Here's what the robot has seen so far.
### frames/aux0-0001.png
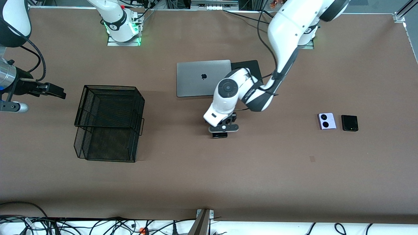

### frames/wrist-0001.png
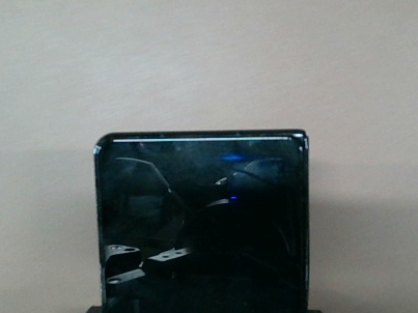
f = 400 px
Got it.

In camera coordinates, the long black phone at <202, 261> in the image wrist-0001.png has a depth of 13.2cm.
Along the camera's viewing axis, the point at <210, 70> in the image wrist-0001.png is 19.0cm out.
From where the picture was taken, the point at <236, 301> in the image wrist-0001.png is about 13.0cm away.
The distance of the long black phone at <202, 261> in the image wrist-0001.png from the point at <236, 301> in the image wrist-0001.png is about 1.7cm.
